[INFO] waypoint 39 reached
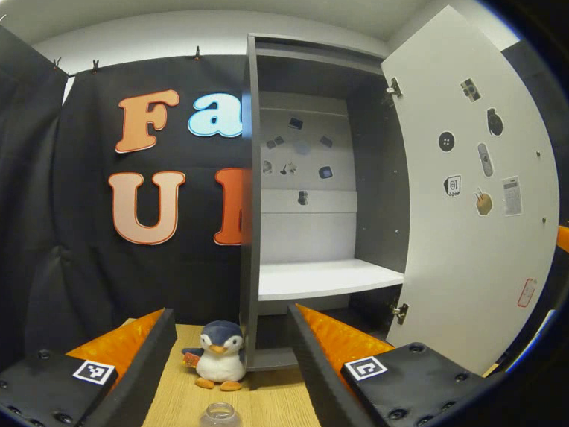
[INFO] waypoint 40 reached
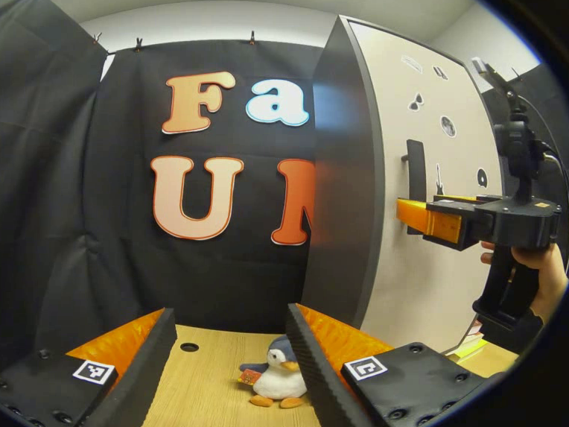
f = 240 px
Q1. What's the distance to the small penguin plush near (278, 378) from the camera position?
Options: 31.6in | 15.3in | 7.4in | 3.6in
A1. 15.3in

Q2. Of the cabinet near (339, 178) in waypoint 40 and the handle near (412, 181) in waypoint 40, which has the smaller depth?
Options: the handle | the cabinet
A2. the handle

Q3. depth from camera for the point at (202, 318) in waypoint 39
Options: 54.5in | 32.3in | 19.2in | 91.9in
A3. 32.3in

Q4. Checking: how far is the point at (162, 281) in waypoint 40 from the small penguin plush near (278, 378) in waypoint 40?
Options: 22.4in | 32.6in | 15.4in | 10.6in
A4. 22.4in

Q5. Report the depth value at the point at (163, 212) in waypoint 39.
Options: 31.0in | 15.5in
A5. 31.0in

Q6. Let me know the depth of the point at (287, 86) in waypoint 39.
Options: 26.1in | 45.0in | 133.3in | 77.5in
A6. 26.1in

